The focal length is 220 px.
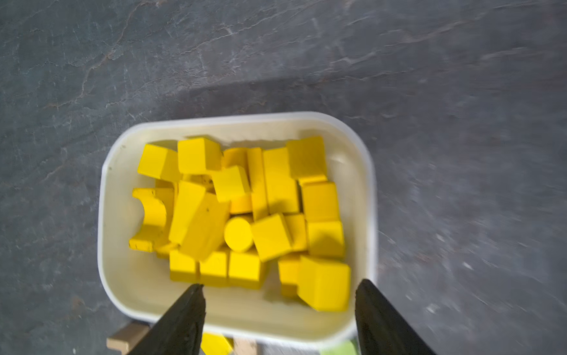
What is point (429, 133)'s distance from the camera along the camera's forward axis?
0.22 m

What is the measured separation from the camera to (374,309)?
84 mm

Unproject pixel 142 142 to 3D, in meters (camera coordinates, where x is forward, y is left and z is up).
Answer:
(0.227, 0.150, 0.034)

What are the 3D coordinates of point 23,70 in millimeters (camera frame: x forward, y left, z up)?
(341, 425, 162)

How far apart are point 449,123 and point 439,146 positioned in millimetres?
22

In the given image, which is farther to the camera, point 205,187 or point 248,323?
point 205,187

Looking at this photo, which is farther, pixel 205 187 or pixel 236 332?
pixel 205 187

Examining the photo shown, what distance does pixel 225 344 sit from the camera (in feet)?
0.74

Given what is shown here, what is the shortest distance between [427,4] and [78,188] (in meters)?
0.48

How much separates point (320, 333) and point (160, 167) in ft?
0.66

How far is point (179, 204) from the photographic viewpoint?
232 mm

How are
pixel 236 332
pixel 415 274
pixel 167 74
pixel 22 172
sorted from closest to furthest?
pixel 236 332 → pixel 415 274 → pixel 167 74 → pixel 22 172

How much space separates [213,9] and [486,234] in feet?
1.23

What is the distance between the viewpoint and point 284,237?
20.1 centimetres

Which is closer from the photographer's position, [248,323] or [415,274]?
[248,323]

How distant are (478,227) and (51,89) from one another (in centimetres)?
57.5

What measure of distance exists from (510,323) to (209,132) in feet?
1.02

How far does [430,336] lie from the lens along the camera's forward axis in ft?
0.67

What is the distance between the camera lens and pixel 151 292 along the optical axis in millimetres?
213

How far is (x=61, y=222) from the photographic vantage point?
302 millimetres

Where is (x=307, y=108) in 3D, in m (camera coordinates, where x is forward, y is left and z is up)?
(0.242, -0.026, 0.071)

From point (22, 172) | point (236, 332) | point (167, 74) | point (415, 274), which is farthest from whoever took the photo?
point (22, 172)

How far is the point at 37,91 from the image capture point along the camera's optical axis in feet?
1.08
